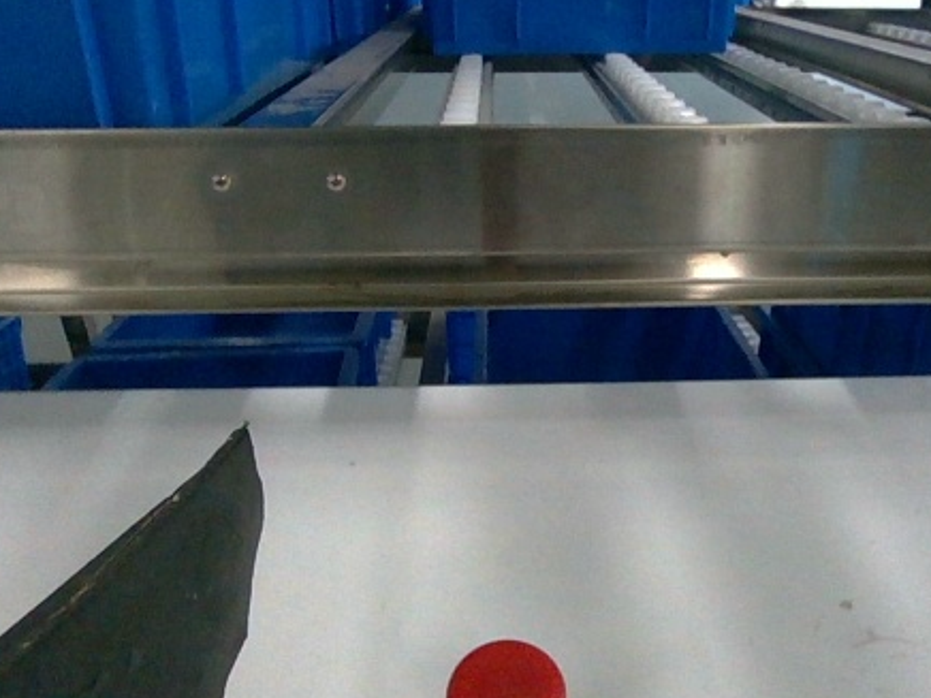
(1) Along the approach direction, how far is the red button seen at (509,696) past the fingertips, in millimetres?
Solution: 93 millimetres
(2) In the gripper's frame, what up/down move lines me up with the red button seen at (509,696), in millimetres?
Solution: down by 177 millimetres
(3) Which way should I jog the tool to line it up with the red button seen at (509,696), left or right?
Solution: left
